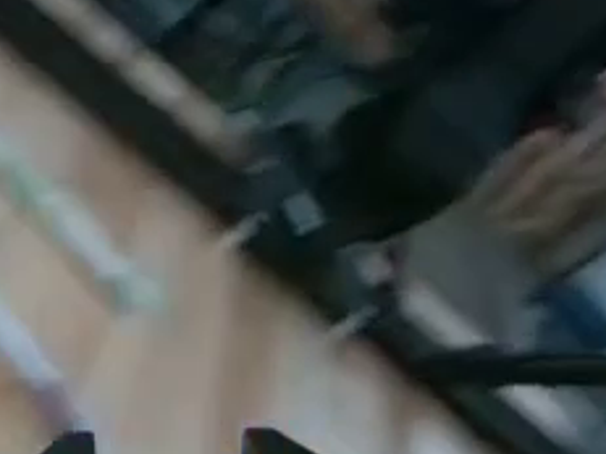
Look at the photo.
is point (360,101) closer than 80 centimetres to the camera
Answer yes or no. Yes
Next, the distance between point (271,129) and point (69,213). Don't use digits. Thirty-one centimetres
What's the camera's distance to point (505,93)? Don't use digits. Fifty-nine centimetres
